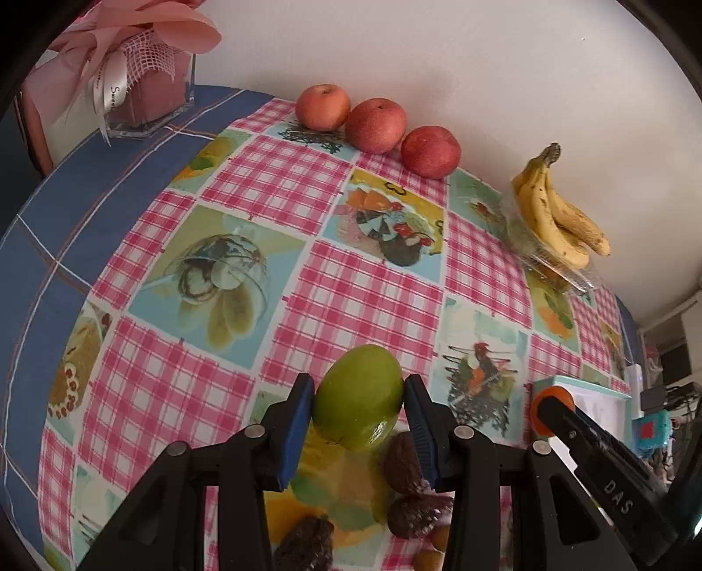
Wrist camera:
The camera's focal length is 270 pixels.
Q1. From the camera, how far is the green fruit @ (356, 405)?
[A] 0.029 m
[B] 0.054 m
[C] 0.187 m
[D] 0.100 m
A1. D

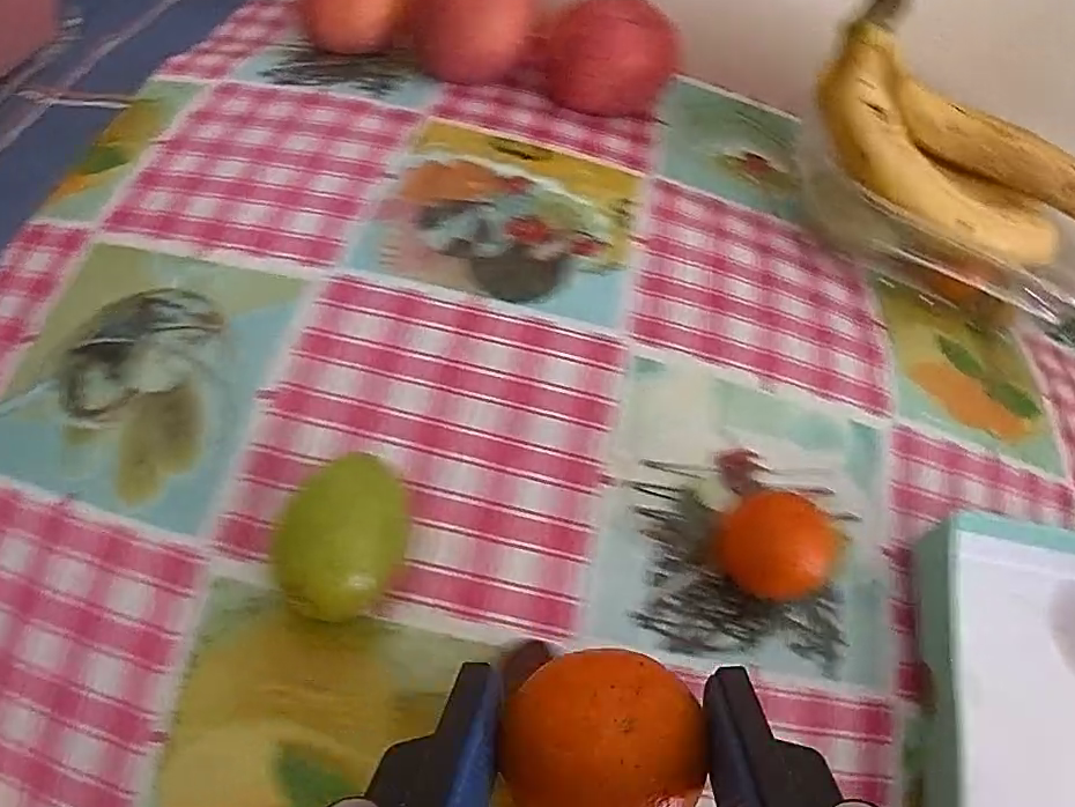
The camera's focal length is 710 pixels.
Q2. From the camera, how far is the green fruit @ (341, 540)?
[A] 0.389 m
[B] 0.188 m
A2. B

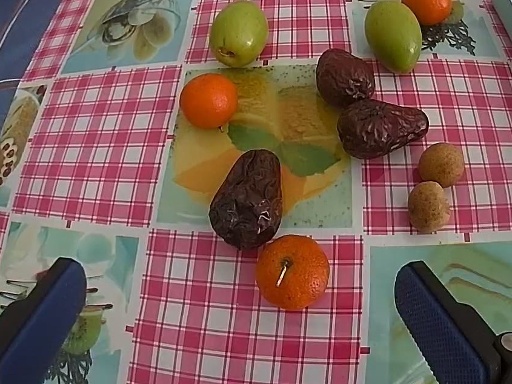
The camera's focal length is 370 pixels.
Q3. From the camera, how far is the small orange @ (208, 99)?
[A] 0.220 m
[B] 0.120 m
A3. A

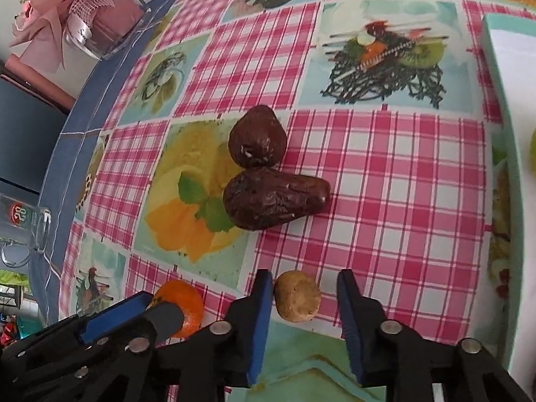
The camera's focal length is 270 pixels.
Q4. From the camera, how far is the dark wrinkled fruit @ (262, 198)?
[A] 0.132 m
[B] 0.085 m
A4. A

